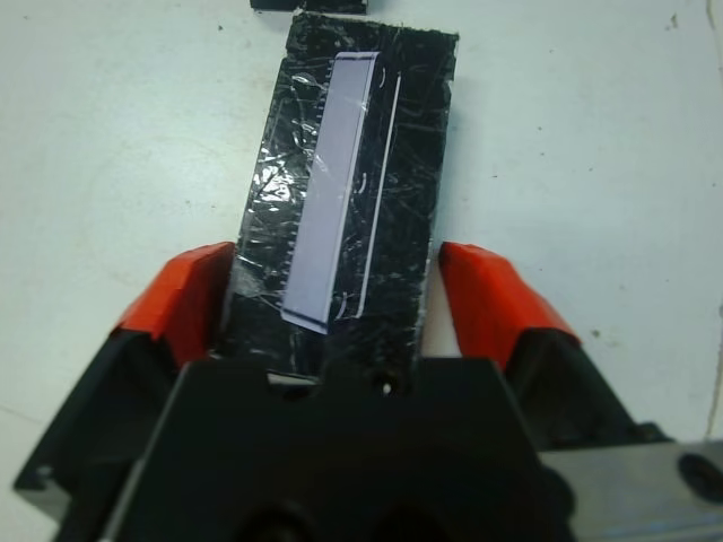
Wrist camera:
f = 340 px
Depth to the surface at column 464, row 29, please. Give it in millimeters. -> 149 millimeters.
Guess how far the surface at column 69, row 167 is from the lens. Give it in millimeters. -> 134 millimeters.
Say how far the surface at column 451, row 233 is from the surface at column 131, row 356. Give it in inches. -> 4.4 inches.
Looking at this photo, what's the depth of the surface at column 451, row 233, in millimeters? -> 133 millimeters.
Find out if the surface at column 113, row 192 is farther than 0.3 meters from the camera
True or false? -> False.
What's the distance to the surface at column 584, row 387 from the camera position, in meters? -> 0.065 meters.
